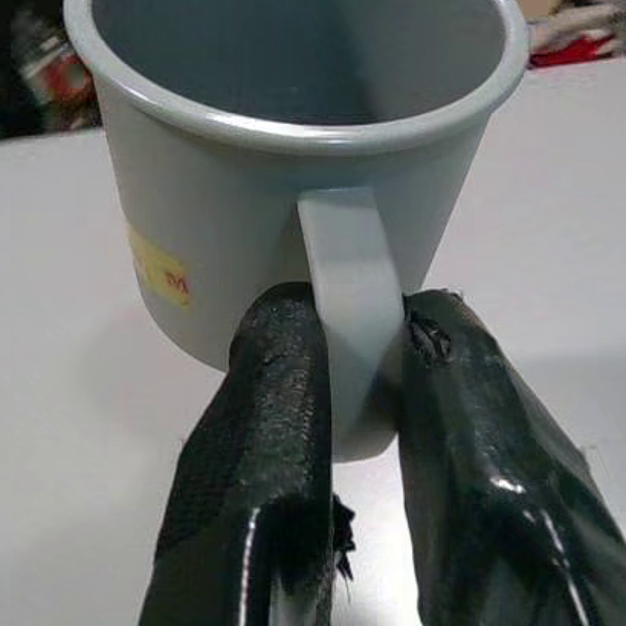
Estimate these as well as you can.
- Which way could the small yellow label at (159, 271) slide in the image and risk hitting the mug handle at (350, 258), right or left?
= right
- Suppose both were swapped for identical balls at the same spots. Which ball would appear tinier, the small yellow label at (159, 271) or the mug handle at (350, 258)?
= the small yellow label
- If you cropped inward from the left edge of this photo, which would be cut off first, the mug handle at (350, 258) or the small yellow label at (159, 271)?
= the small yellow label
